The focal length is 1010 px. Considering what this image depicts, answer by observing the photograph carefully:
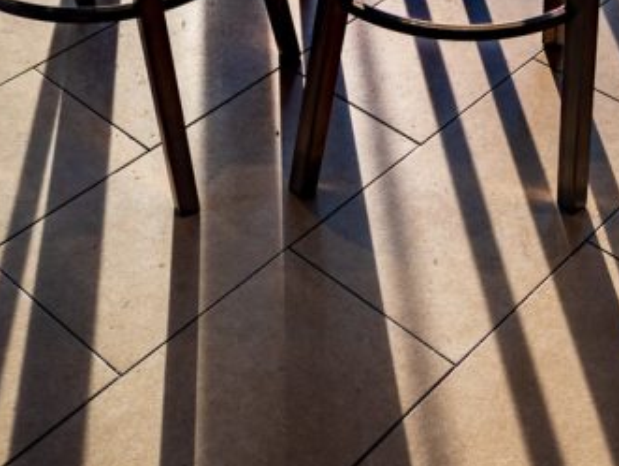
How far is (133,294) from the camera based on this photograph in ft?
5.59

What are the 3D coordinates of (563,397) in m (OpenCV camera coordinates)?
(0.40, 0.26, 1.56)

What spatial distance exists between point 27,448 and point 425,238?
0.76 metres

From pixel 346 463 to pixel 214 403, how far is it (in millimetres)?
228

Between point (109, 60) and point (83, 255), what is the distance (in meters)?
0.57

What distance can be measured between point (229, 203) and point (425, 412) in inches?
22.4

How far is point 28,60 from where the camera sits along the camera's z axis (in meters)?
2.18

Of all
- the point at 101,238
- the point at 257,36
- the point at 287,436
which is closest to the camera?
the point at 287,436

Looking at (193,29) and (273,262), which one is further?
(193,29)

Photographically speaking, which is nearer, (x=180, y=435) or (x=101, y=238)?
(x=180, y=435)

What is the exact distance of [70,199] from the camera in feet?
6.14

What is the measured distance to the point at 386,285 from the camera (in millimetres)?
1723

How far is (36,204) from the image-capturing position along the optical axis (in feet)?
6.11

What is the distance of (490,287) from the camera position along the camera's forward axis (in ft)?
5.64

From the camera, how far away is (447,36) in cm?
161

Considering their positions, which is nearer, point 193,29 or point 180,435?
point 180,435

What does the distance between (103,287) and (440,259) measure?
1.91 ft

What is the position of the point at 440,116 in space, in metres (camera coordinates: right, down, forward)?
(0.27, -0.23, 2.04)

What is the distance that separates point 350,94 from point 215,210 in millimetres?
428

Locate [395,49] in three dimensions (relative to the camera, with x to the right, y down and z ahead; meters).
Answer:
(0.19, -0.40, 2.19)

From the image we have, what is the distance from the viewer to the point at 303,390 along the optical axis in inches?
61.8

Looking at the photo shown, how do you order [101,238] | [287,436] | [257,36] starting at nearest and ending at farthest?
[287,436] → [101,238] → [257,36]

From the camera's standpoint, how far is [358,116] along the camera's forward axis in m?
2.04
